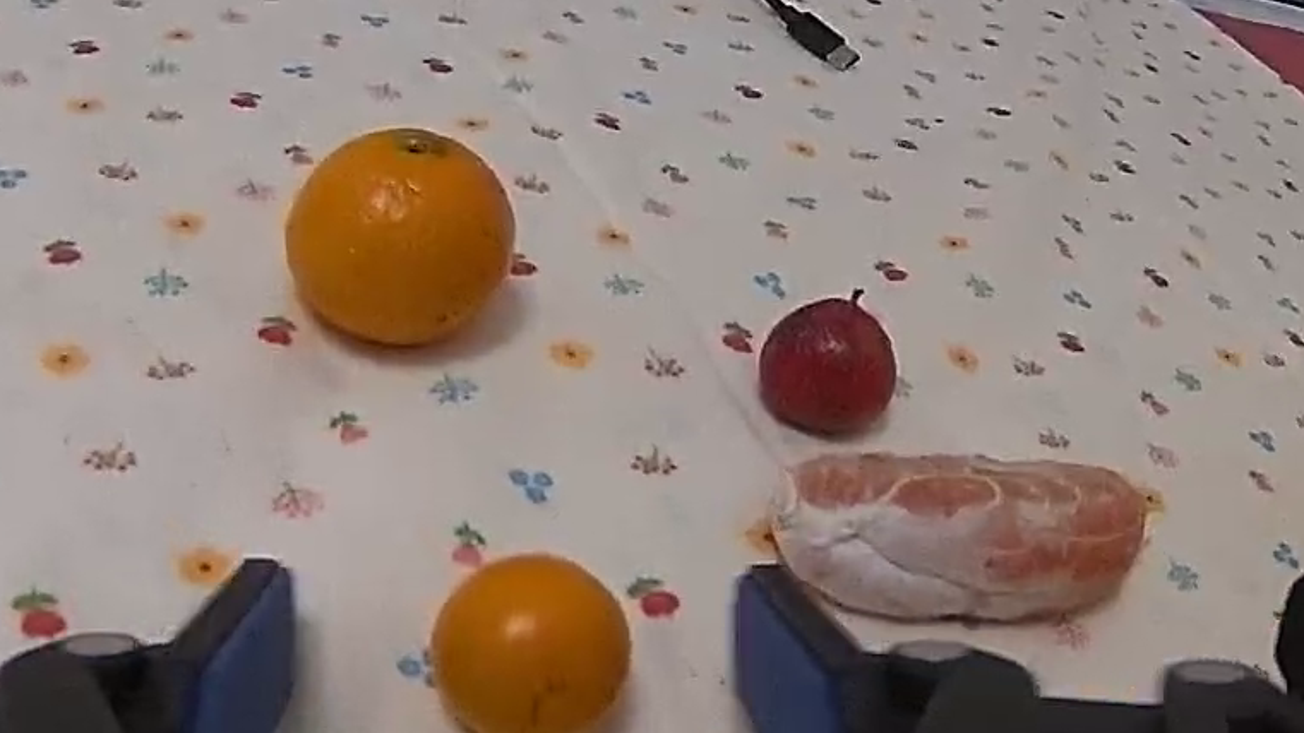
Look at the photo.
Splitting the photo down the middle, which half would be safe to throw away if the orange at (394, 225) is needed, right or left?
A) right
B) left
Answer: A
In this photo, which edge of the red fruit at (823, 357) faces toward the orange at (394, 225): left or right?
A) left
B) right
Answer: A
